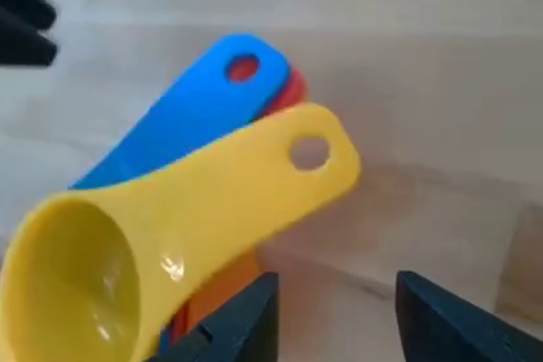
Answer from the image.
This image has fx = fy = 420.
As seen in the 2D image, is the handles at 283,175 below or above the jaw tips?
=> above
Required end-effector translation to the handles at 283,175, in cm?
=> left: 1.6 centimeters, up: 2.7 centimeters, forward: 1.4 centimeters
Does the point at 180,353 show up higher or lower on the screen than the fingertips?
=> lower
